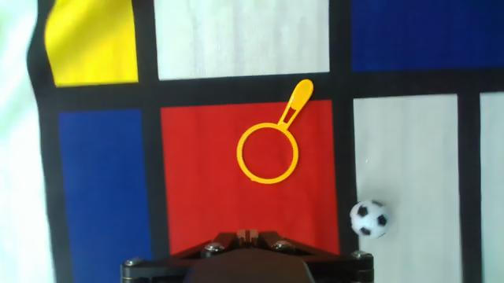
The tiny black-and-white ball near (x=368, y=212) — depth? About 0.340 metres.
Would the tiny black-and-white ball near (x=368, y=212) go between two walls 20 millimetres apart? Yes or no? no
